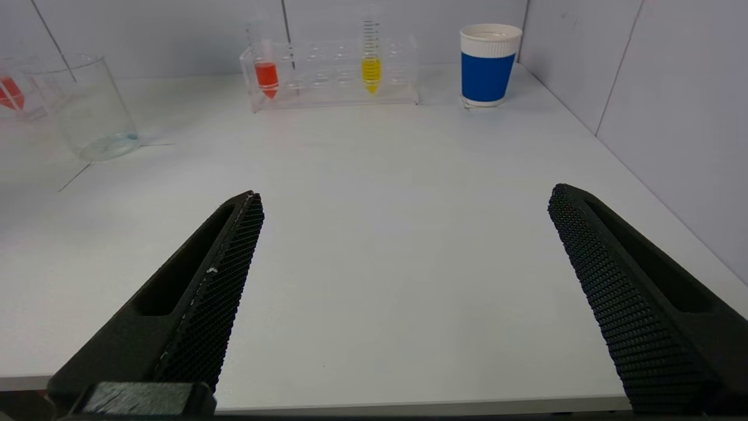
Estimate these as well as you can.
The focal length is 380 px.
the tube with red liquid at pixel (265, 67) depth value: 517 mm
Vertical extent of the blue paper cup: 91 mm
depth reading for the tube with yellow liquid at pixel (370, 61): 509 mm
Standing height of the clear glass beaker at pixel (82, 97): 105 mm
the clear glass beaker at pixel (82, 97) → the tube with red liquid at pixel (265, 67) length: 213 mm
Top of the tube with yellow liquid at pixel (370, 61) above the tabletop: 80 mm
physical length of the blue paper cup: 107 mm
